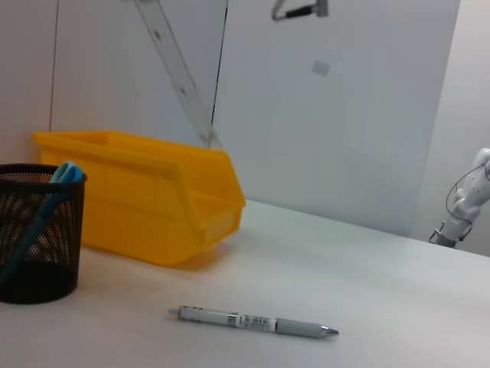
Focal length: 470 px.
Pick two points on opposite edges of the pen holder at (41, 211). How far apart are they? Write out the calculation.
Actual size ≈ 12.9 cm
Edge pixels: (43, 165), (43, 302)
Apparent size = 302 - 165 = 137 px
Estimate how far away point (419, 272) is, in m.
0.628
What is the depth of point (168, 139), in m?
0.811
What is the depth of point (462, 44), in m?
2.301
